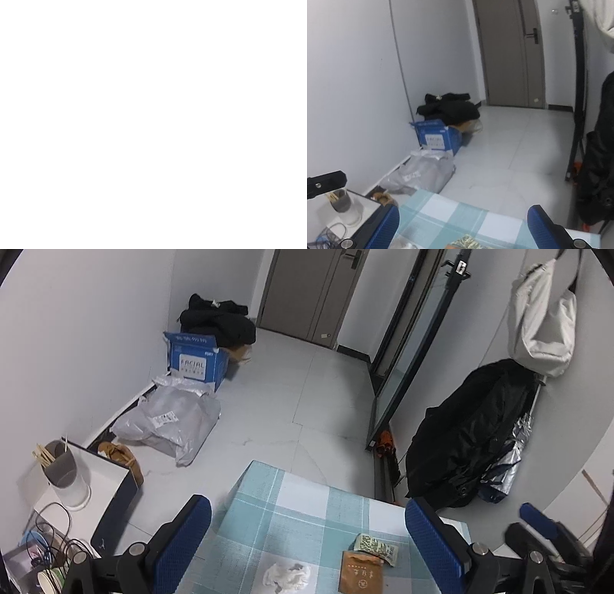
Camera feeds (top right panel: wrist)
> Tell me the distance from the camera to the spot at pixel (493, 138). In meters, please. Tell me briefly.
Looks like 1.58 meters.
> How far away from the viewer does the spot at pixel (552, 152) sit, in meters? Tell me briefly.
Estimated at 1.23 meters.
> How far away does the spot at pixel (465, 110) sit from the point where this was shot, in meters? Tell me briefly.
Estimated at 1.37 meters.
